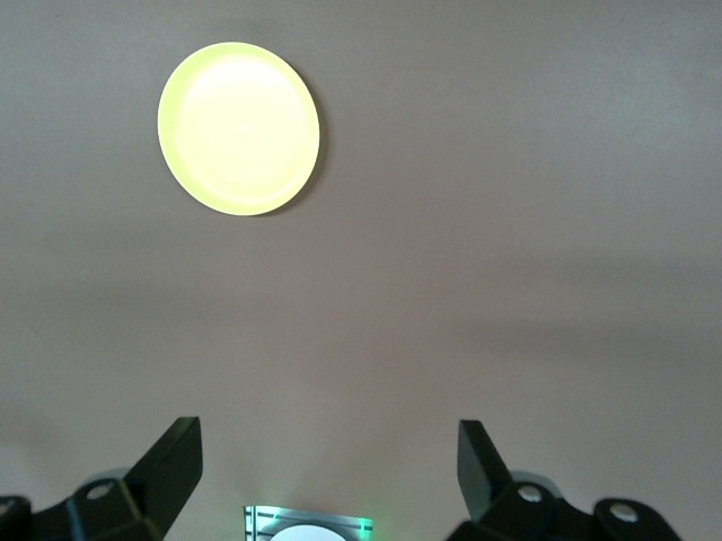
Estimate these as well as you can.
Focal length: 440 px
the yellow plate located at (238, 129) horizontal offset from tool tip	Left 12.9 centimetres
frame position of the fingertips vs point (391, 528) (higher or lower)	Higher
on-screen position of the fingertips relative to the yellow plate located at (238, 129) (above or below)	Below
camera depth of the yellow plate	49.7 centimetres
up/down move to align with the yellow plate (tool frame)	Up 18.4 centimetres
